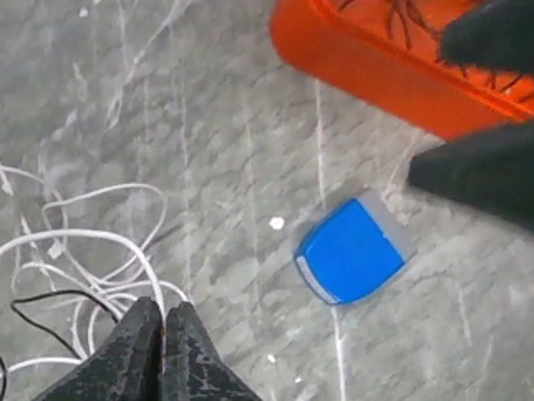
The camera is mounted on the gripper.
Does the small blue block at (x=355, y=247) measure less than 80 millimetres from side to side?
yep
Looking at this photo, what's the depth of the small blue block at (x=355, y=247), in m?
0.356 metres
